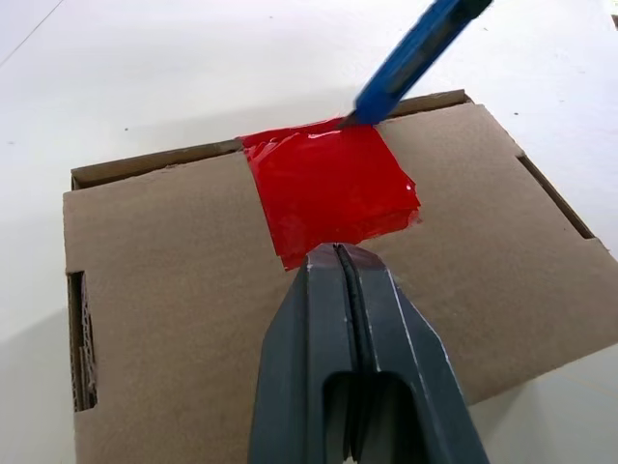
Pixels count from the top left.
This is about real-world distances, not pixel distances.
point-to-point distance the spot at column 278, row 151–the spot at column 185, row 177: 3.2 centimetres
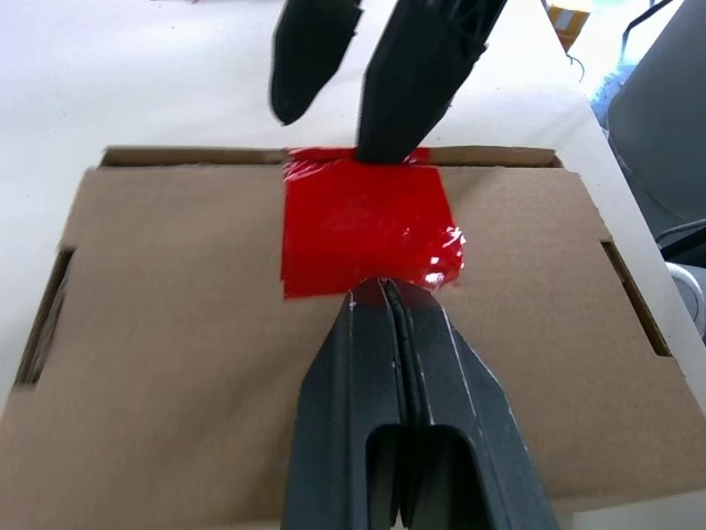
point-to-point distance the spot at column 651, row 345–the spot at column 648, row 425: 2.0 centimetres
